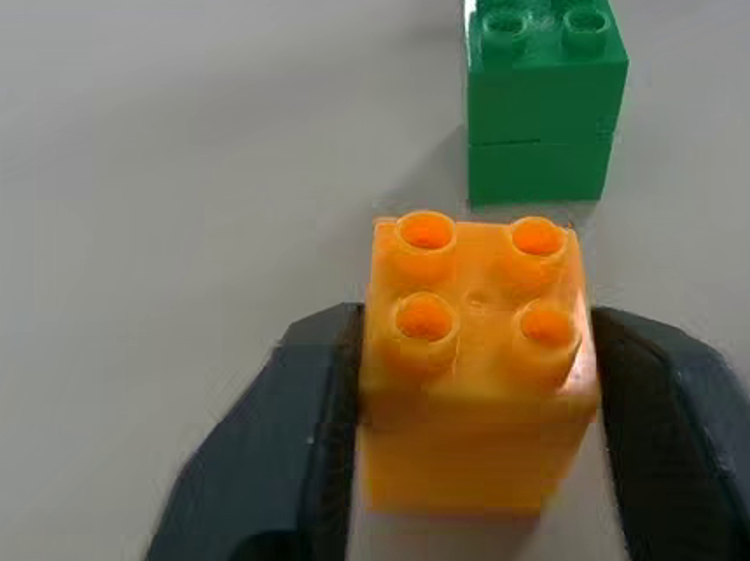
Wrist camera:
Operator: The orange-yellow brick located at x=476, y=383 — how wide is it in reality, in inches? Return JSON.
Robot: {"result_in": 1.2}
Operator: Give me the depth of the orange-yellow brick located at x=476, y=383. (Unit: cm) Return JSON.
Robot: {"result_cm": 9.0}
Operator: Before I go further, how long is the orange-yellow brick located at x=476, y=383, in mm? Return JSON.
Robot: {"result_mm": 45}
